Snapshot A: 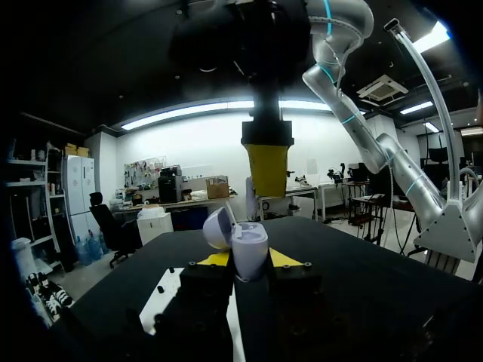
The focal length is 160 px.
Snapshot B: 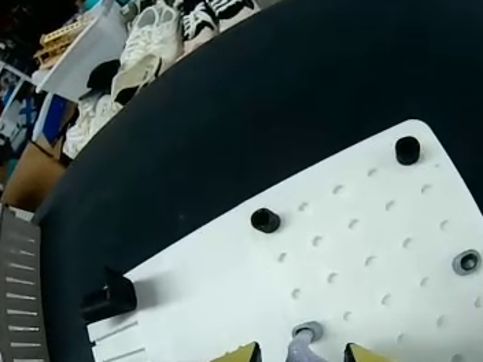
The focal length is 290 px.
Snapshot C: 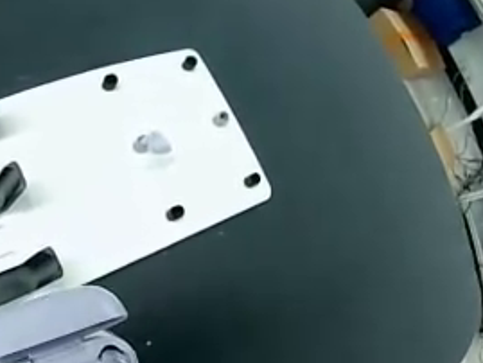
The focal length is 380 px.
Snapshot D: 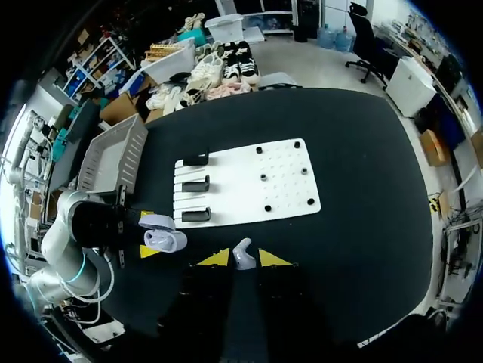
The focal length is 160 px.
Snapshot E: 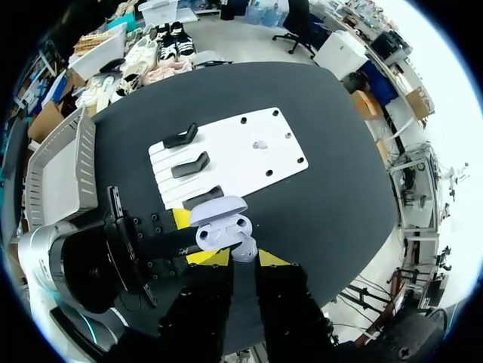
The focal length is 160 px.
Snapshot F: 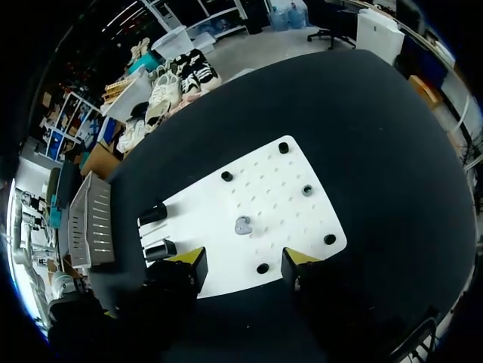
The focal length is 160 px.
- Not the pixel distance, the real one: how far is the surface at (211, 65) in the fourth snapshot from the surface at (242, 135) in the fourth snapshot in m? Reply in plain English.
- Close to 0.74 meters.
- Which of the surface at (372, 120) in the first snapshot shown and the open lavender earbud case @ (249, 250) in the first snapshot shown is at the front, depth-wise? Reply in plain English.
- Looks like the open lavender earbud case @ (249, 250) in the first snapshot shown.
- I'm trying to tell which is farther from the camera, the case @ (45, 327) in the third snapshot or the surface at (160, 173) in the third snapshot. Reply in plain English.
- That's the surface at (160, 173) in the third snapshot.
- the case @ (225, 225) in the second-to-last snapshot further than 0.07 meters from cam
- Yes
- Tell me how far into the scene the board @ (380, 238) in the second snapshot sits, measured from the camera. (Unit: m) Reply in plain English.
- It's about 0.12 meters away.
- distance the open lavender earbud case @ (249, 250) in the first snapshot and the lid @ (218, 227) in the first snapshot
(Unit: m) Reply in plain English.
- About 0.02 meters, straight-line.
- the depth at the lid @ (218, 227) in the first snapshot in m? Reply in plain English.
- That's 0.09 meters.
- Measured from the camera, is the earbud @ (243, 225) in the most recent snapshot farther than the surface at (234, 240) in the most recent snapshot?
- No
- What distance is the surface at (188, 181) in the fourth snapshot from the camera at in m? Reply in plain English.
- It's roughly 0.34 meters from the lens.
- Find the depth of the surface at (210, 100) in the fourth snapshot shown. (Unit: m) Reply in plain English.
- Somewhere near 0.41 meters.
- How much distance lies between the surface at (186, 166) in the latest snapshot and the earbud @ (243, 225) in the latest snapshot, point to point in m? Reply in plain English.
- Best guess: 0.15 meters.
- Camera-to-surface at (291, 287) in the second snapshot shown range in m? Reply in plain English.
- About 0.14 meters from the camera.
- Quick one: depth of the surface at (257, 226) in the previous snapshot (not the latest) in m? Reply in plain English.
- 0.29 meters.
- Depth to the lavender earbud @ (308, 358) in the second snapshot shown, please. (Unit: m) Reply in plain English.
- 0.09 meters from the camera.
